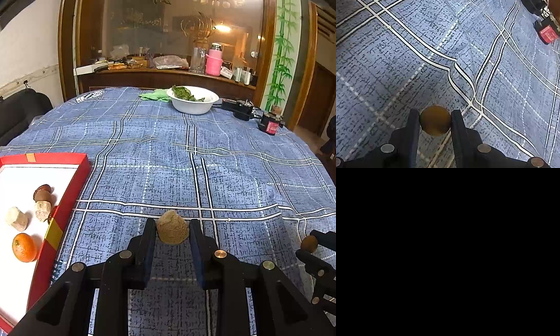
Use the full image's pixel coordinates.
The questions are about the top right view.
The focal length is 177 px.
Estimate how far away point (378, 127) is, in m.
0.13
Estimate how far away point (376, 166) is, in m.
0.06
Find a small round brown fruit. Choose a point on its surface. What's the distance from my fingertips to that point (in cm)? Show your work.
Where the fingertips would meet: at (435, 122), depth ~ 12.9 cm
Small round brown fruit: at (435, 120), depth ~ 11.1 cm
Ahead = object depth - fingertip depth = 11.1 - 12.9 = -1.8 cm
Right of the fingertips ~ 0.0 cm
Down from the fingertips ~ -0.6 cm
Distance = sqrt(ahead**2 + right**2 + down**2) = sqrt((-1.8)**2 + 0.0**2 + (-0.6)**2) = 1.9 cm
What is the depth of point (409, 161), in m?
0.07
